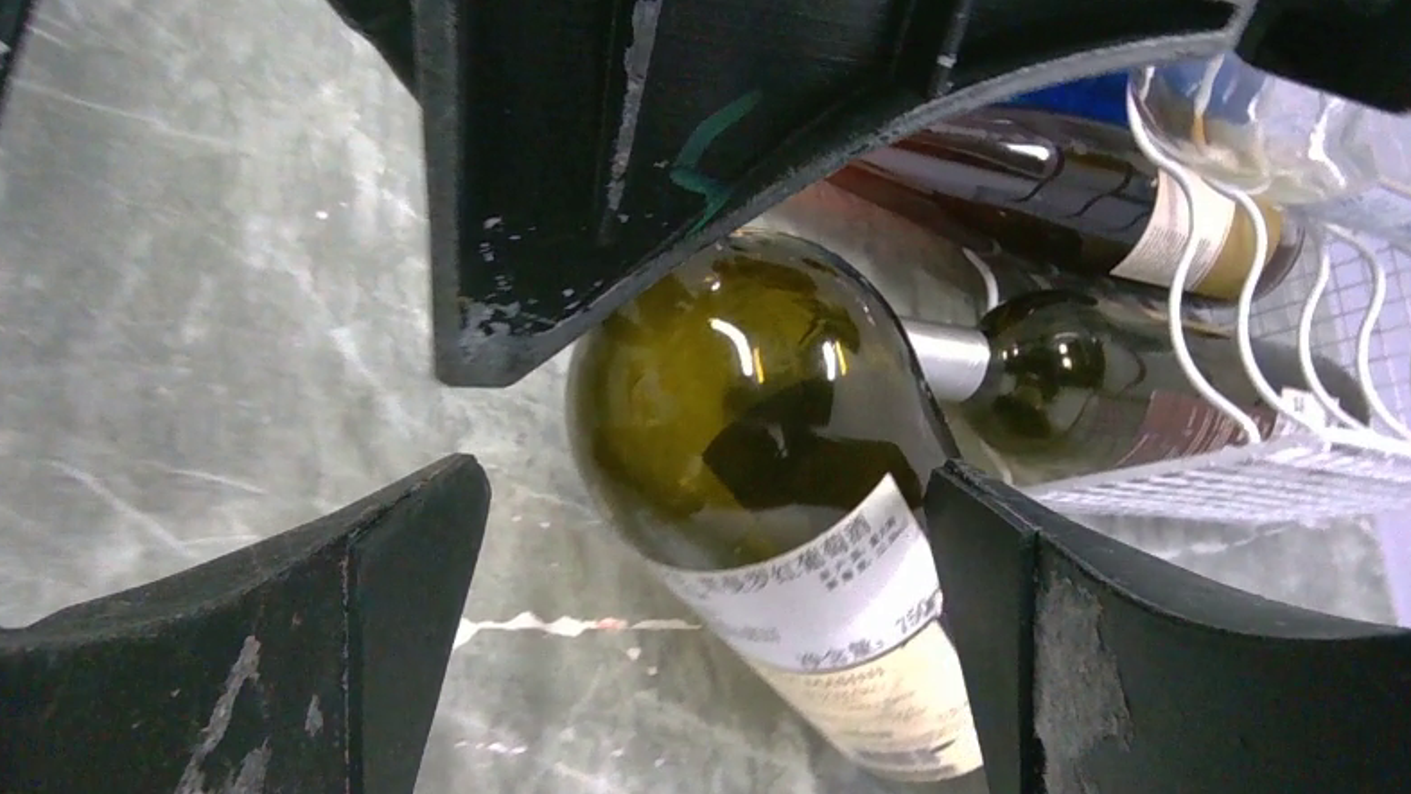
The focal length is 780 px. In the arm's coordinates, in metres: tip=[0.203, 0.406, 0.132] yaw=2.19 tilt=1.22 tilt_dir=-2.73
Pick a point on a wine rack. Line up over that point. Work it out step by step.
Wine rack: at (1323, 467)
Where the gripper would land: (703, 478)
Gap right in the image ~ 0.234 m
Gap up in the image ~ 0.023 m
Image right, in the arm's axes = (cos(yaw), sin(yaw)) = (cos(2.19), sin(2.19)) = (-0.580, 0.814)
Image up, in the arm's axes = (-sin(yaw), cos(yaw)) = (-0.814, -0.580)
Move = gap right * image right + gap up * image up = 0.234 * (-0.580, 0.814) + 0.023 * (-0.814, -0.580) = (-0.154, 0.177) m
Goal = tip + move = (0.203, 0.406) + (-0.154, 0.177) = (0.049, 0.583) m
Distance to move = sqrt((-0.154)**2 + 0.177**2) = 0.235 m
Lined up already (within 0.02 m)? 0.235 >= 0.02, so no
